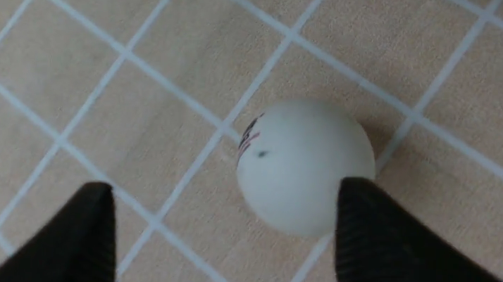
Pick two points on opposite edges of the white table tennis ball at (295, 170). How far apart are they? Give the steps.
Real size ≈ 3.8 cm
Endpoints: (260, 218), (342, 109)
Apparent size = √((342 − 260)² + (218 − 109)²) = 136 px
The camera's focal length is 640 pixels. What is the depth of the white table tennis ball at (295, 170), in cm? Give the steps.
Distance from the camera = focal length × real size / apparent size = 640 × 3.8 / 136 = 17.9 cm
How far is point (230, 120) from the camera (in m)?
0.218
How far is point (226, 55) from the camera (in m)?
0.224
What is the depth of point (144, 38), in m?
0.234
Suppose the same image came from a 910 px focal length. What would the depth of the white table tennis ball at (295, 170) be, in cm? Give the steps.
Distance from the camera = focal length × real size / apparent size = 910 × 3.8 / 136 = 25.4 cm
